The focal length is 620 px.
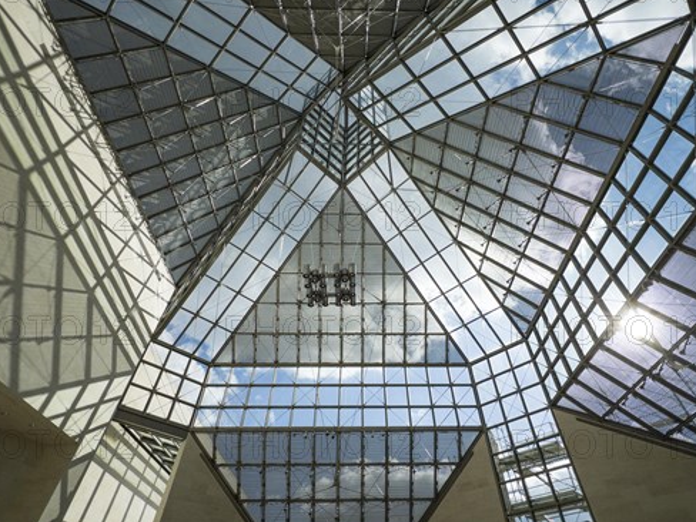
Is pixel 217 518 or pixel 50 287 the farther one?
pixel 217 518

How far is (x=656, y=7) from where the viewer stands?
2028cm

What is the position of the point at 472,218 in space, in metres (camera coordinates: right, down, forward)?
(7.22, -2.43, 35.42)

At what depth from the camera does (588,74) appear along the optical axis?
2383 cm

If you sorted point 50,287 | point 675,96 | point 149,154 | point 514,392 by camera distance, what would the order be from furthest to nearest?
1. point 514,392
2. point 149,154
3. point 50,287
4. point 675,96

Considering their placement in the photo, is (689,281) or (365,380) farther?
(365,380)

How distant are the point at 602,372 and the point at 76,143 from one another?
28.0 meters

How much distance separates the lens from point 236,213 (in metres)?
37.1

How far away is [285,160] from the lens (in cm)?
3515

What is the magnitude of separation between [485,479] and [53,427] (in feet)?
78.7

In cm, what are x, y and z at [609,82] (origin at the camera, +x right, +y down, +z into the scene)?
(1004, -686, 2331)

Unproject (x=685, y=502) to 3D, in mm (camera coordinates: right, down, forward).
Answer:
(16741, 11995, 30249)

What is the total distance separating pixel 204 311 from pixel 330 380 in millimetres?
9746

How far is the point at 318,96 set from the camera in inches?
1306

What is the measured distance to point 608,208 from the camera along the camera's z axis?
27.0m

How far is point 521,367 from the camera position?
3973 centimetres

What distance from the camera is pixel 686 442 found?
31.4 m

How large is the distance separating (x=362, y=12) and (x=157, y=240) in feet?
55.4

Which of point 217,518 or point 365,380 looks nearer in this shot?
point 217,518

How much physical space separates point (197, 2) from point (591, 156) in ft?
59.3

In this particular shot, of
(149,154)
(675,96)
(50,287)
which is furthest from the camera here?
(149,154)

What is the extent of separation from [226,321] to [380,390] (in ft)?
37.6

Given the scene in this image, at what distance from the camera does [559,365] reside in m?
35.5
